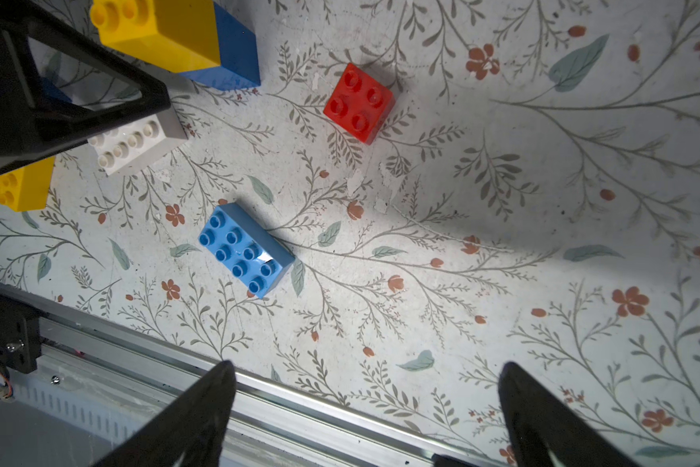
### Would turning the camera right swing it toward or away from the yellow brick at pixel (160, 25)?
away from

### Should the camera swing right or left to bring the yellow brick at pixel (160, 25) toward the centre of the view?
left

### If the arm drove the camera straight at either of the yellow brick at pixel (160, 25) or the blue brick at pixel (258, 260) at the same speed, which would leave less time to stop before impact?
the yellow brick

